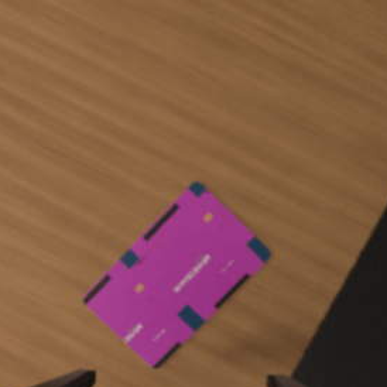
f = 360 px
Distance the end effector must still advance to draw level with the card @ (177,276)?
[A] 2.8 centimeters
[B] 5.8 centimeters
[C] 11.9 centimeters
A
